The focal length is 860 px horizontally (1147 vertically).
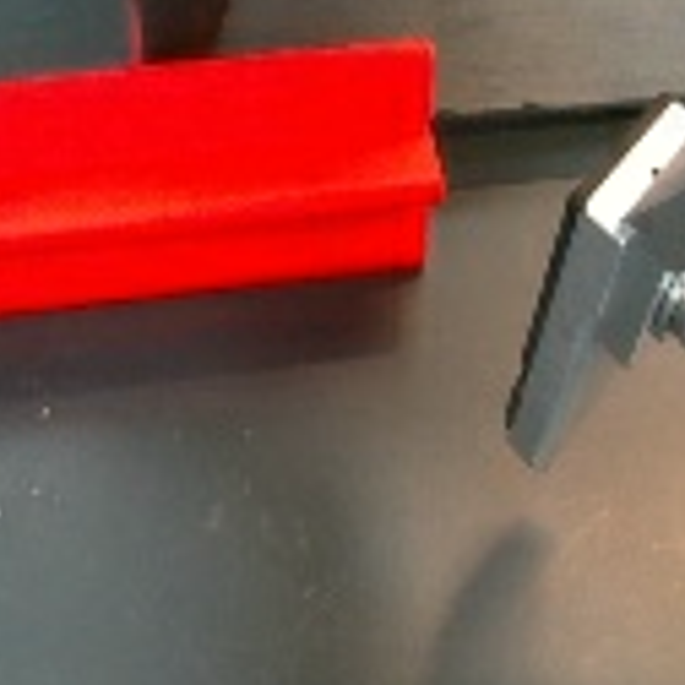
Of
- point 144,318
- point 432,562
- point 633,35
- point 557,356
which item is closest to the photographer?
point 557,356

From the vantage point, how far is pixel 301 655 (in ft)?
0.438

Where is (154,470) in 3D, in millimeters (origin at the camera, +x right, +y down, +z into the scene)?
(-33, 17, 149)

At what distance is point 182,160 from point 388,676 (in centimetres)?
8.0

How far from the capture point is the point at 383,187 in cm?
15.7

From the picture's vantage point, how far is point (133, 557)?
0.141m

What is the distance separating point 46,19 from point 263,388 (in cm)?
7.4

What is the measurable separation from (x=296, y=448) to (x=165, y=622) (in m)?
0.033

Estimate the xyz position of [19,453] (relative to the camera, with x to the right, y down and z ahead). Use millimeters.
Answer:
(-58, 15, 150)

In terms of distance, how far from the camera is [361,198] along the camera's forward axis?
15.8 cm

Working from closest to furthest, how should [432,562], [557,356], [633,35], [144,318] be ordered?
[557,356] < [432,562] < [144,318] < [633,35]

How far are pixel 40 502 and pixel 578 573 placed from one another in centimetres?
9.2

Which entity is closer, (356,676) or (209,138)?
(356,676)

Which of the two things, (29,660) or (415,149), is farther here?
(415,149)

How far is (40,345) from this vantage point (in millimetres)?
163

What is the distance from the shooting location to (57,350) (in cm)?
16.2

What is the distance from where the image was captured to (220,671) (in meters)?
0.131

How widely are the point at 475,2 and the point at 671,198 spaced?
0.092m

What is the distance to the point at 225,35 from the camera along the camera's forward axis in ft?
0.577

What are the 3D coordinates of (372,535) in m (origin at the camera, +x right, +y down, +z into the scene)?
(0.005, 0.025, 0.145)

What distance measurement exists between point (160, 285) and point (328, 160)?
3.8 centimetres

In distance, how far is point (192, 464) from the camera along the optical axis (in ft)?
0.494

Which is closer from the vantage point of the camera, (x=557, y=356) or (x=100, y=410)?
(x=557, y=356)
